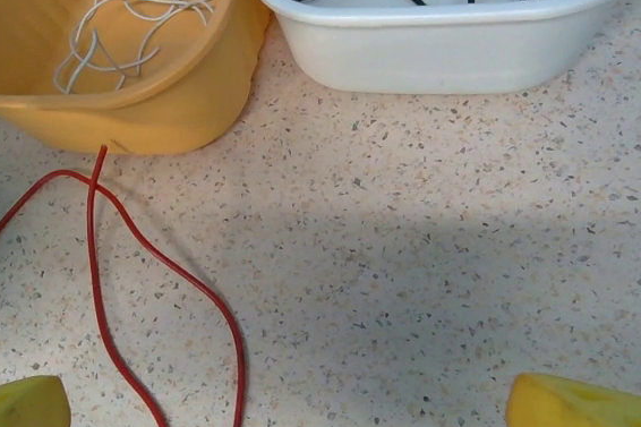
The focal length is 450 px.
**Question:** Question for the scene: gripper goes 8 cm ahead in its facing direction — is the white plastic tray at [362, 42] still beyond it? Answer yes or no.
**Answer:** yes

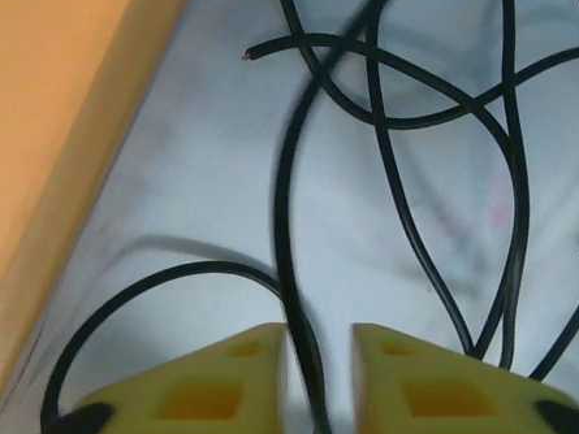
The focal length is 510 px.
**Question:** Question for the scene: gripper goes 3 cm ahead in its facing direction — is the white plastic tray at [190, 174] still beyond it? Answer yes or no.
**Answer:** yes

